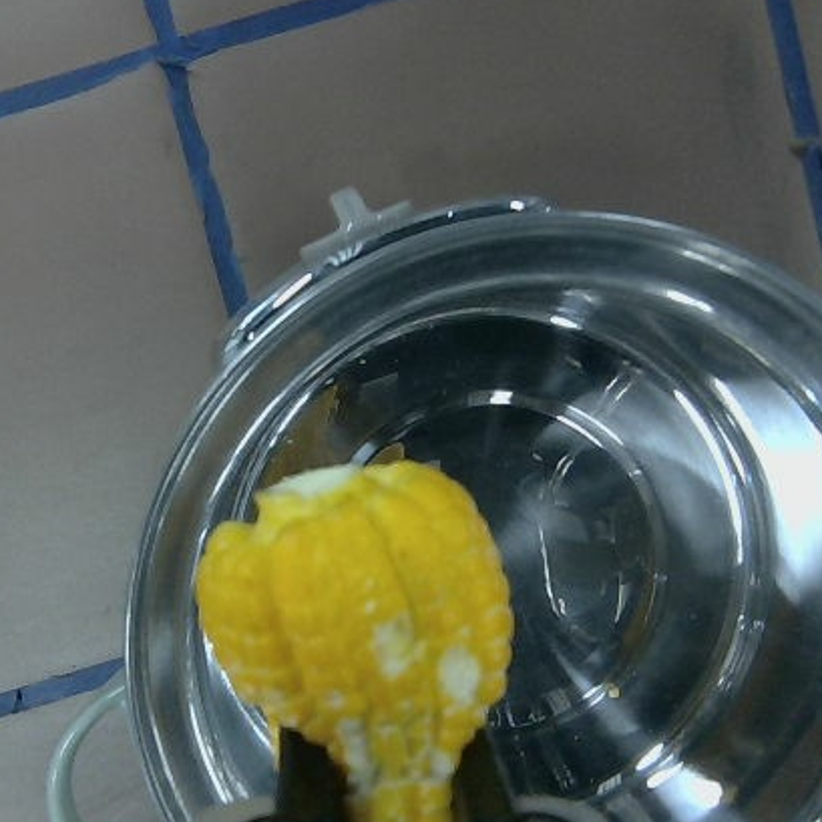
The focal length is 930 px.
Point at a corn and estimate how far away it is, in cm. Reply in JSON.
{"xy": [352, 609], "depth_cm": 12.9}
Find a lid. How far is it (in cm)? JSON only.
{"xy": [700, 469], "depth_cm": 34.3}
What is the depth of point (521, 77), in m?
0.374
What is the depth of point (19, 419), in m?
0.389
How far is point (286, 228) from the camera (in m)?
0.381
